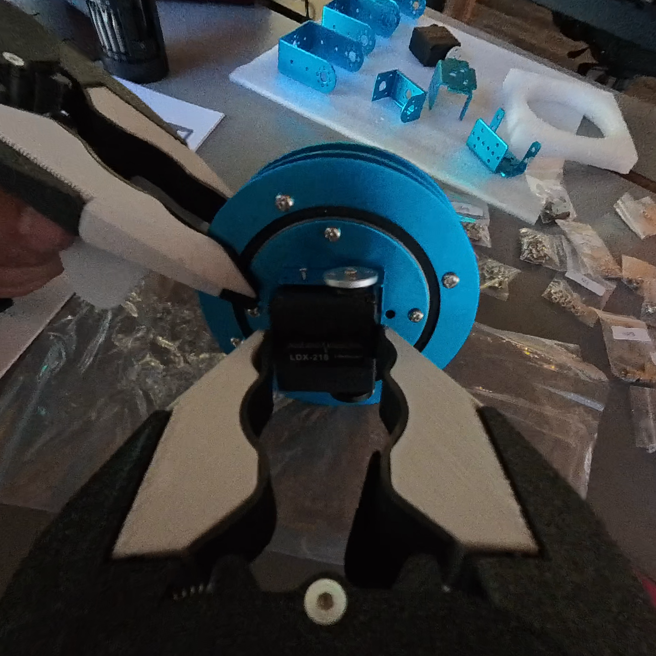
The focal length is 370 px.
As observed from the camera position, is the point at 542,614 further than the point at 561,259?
No

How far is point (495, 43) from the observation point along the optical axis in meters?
0.501

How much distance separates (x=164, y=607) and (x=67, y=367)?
197mm

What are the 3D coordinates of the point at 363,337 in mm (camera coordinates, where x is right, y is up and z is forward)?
(13, -5, 135)

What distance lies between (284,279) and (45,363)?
0.152 m

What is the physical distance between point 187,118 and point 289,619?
38.2 cm

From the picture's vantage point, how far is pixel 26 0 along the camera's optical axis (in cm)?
40.6

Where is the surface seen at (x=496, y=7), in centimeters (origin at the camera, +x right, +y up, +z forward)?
(111.6, 208.3, 267.5)

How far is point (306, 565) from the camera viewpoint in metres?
0.161

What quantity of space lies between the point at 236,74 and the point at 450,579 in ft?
1.434

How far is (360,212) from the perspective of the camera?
137 mm

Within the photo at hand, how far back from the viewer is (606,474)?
20.3 cm

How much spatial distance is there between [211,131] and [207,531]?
1.137ft

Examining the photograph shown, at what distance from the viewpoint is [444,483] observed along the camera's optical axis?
2.75 inches

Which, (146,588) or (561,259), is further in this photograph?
(561,259)

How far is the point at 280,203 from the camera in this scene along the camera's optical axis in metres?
0.138

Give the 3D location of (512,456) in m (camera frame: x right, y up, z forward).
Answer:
(0.040, -0.028, 0.076)

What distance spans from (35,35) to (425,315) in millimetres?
188

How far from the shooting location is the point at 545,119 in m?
0.406

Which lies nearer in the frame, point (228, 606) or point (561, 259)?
point (228, 606)

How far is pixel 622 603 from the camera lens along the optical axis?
5.0 cm
